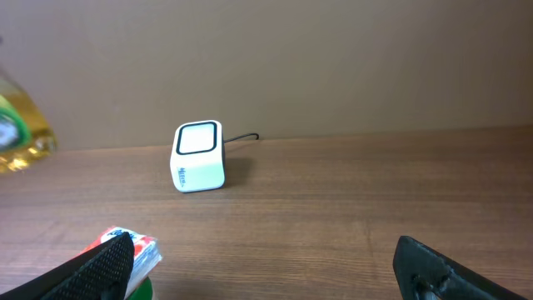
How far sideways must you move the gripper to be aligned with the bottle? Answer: Around 21.6cm left.
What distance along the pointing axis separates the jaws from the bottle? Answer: Close to 15.2cm.
